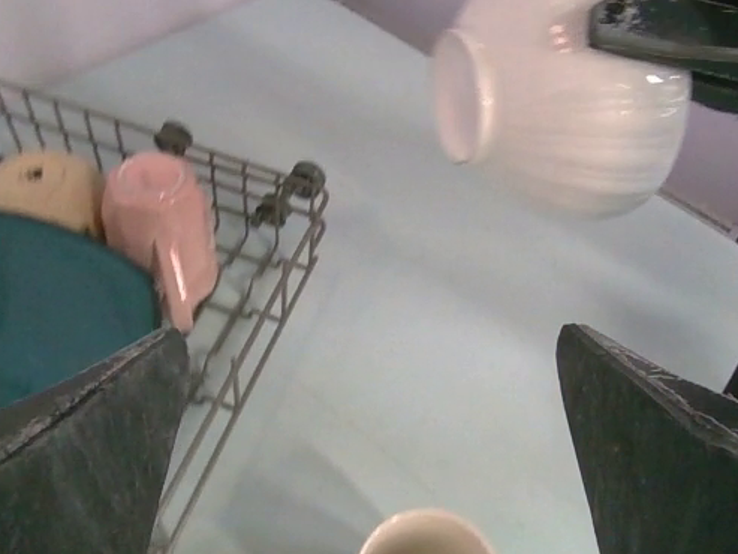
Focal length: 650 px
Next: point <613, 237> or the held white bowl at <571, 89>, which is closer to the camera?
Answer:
the held white bowl at <571, 89>
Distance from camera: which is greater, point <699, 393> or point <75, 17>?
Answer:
point <75, 17>
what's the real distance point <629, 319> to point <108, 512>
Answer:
551 millimetres
